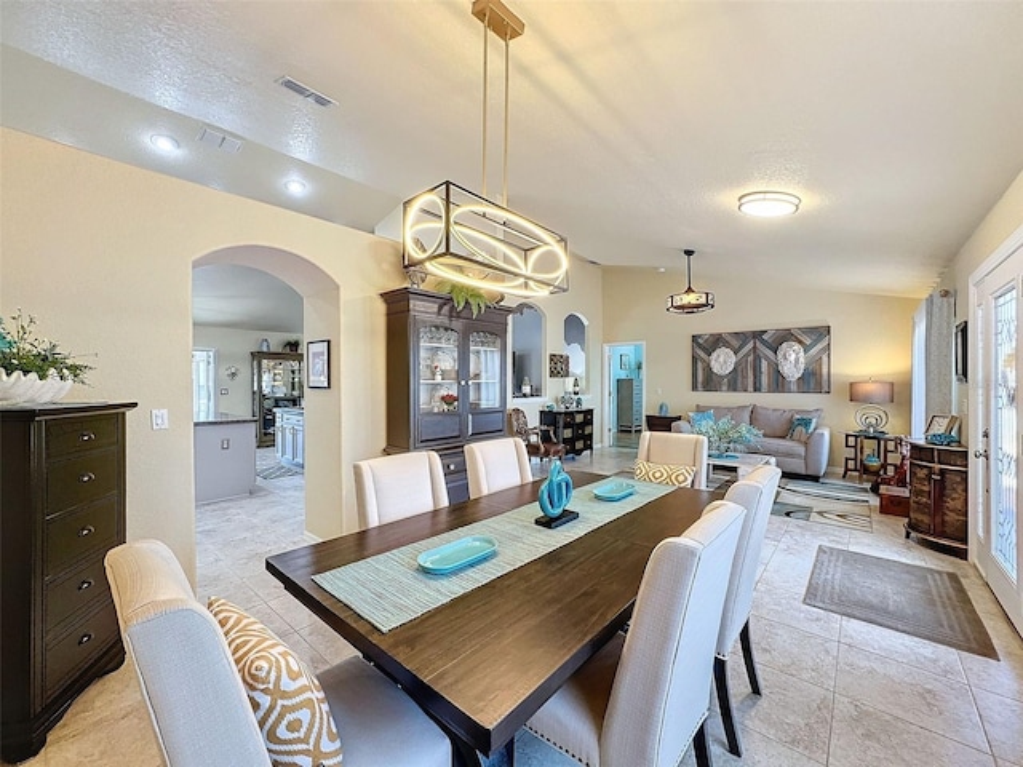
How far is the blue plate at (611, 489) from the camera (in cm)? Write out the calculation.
Endpoints: (593, 496), (635, 487)
Real span ≈ 23.3 cm
Span in the image = √((635 - 593)² + (496 - 487)²) = 43 px
Focal length ≈ 460 px
Depth = focal length · real span / span in the image = 460 · 23.3 / 43 = 249.3 cm
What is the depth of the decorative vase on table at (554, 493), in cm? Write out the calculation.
Endpoints: (553, 459), (565, 524)
Real span ≈ 28.9 cm
Span in the image = √((565 - 553)² + (524 - 459)²) = 66 px
Depth = focal length · real span / span in the image = 460 · 28.9 / 66 = 201.4 cm
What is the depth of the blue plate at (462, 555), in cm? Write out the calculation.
Endpoints: (419, 569), (495, 542)
Real span ≈ 28.0 cm
Span in the image = √((495 - 419)² + (569 - 542)²) = 81 px
Depth = focal length · real span / span in the image = 460 · 28.0 / 81 = 159.0 cm
